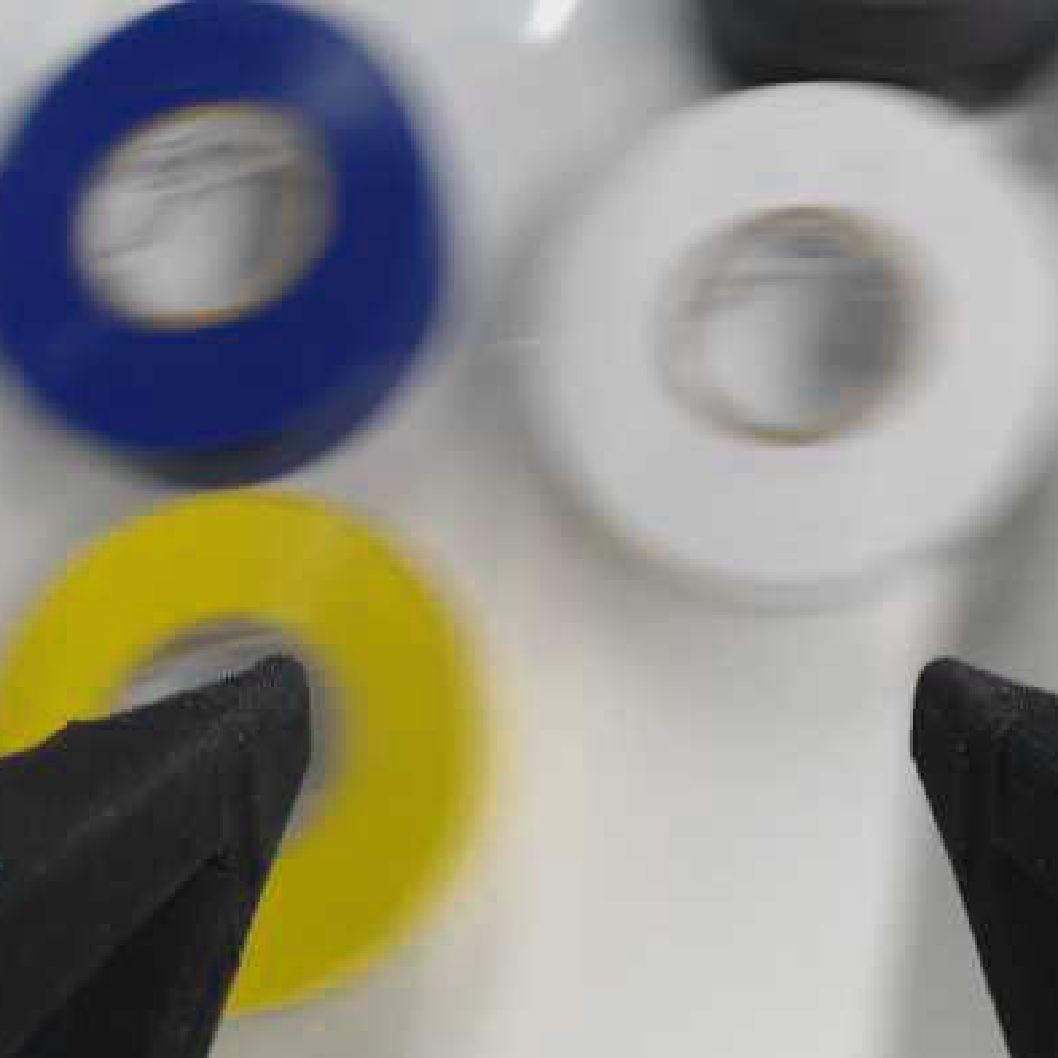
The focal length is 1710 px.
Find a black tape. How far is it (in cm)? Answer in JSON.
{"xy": [968, 52], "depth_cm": 25.1}
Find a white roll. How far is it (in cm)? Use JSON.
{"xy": [812, 320], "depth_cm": 26.1}
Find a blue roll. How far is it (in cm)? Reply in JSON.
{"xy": [221, 396], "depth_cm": 25.0}
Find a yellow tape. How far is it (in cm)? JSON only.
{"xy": [294, 565], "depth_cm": 24.3}
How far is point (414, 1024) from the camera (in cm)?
24.6
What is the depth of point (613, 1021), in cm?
24.3
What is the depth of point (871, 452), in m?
0.237
